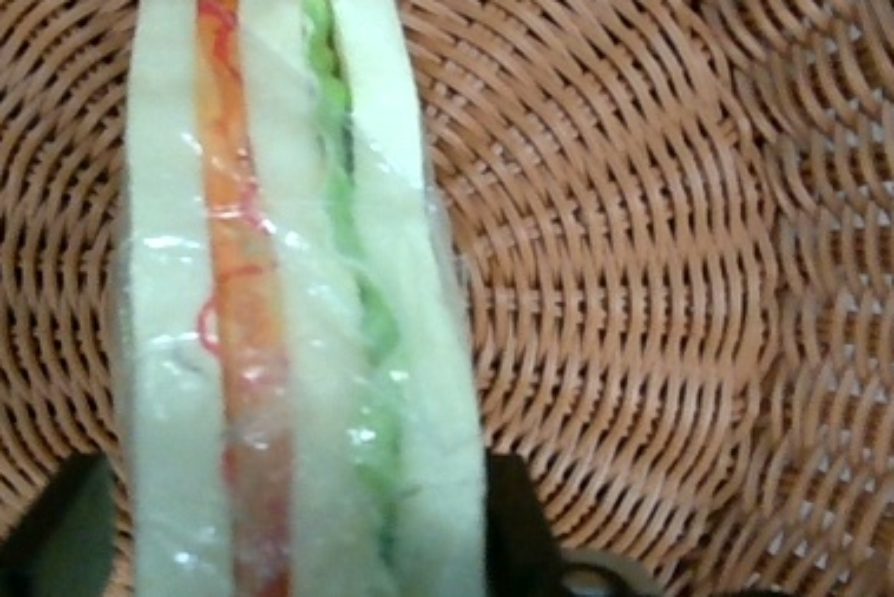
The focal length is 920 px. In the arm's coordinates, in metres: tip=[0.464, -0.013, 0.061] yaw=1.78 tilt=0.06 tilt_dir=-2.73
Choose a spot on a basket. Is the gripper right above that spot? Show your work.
Basket: at (741, 97)
Spot straight below the gripper: (301, 496)
Gap right in the picture ≈ 0.096 m
Gap up in the picture ≈ 0.070 m
Picture right, in the arm's axes = (cos(yaw), sin(yaw)) = (cos(1.78), sin(1.78)) = (-0.208, 0.978)
Picture up, in the arm's axes = (-sin(yaw), cos(yaw)) = (-0.978, -0.208)
Move = gap right × picture right + gap up × picture up = 0.096 × (-0.208, 0.978) + 0.070 × (-0.978, -0.208) = (-0.088, 0.079) m
Goal = tip + move = (0.464, -0.013) + (-0.088, 0.079) = (0.376, 0.066) m
Distance to move = √((-0.088)² + 0.079²) = 0.118 m
Lined up (within 0.02 m)? 0.118 ≥ 0.02, so no
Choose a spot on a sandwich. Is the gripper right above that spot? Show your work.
Sandwich: at (281, 404)
Spot straight below the gripper: (301, 496)
Gap right in the picture ≈ 0.001 m
Gap up in the picture ≈ 0.028 m
Picture right, in the arm's axes = (cos(yaw), sin(yaw)) = (cos(1.78), sin(1.78)) = (-0.208, 0.978)
Picture up, in the arm's axes = (-sin(yaw), cos(yaw)) = (-0.978, -0.208)
Move = gap right × picture right + gap up × picture up = 0.001 × (-0.208, 0.978) + 0.028 × (-0.978, -0.208) = (-0.028, -0.005) m
Goal = tip + move = (0.464, -0.013) + (-0.028, -0.005) = (0.436, -0.018) m
Distance to move = √((-0.028)² + (-0.005)²) = 0.028 m
Lined up (within 0.02 m)? 0.028 ≥ 0.02, so no
